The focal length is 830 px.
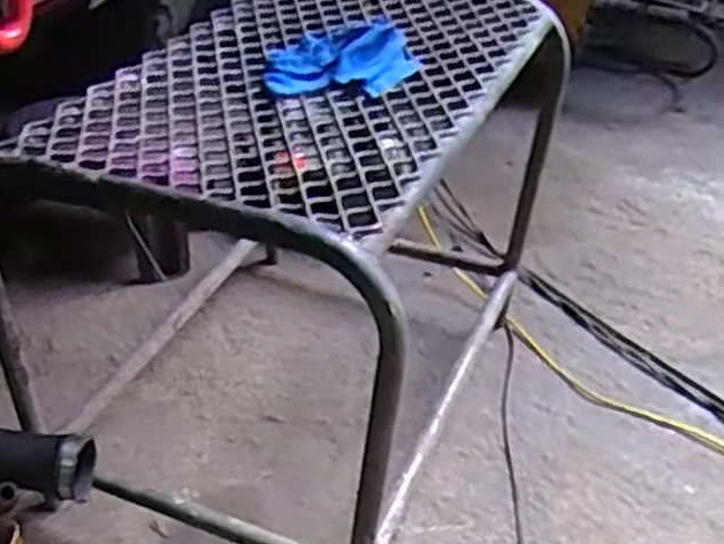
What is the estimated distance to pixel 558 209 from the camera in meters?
1.740

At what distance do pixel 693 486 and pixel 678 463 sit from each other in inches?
1.59

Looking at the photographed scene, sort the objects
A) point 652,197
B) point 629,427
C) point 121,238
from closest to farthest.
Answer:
1. point 629,427
2. point 121,238
3. point 652,197

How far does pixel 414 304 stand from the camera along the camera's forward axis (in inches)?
55.94

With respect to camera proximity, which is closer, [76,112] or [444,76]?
[76,112]

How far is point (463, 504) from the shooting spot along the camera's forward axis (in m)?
1.088

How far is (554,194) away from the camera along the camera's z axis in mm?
1783

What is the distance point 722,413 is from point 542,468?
325 millimetres

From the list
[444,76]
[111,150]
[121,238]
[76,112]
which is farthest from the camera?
[121,238]

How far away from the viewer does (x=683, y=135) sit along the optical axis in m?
2.106

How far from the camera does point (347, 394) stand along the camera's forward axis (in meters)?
1.271

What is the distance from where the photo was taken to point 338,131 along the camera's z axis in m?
0.813

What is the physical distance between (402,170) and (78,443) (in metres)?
0.471

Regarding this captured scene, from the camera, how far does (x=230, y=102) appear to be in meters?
0.875

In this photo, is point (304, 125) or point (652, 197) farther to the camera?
point (652, 197)

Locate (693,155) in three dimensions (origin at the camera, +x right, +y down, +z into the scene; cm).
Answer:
(74.7, -25.6, 201.4)

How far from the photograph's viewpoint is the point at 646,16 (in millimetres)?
2115

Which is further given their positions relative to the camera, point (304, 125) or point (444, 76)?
point (444, 76)

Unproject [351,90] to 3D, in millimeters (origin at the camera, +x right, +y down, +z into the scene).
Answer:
(-13, -185, 895)

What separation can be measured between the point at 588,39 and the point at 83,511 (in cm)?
168.5

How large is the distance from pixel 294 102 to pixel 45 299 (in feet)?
2.390

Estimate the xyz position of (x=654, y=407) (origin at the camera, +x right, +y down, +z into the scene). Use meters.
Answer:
(0.441, 0.209, 1.291)

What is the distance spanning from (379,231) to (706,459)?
2.555ft
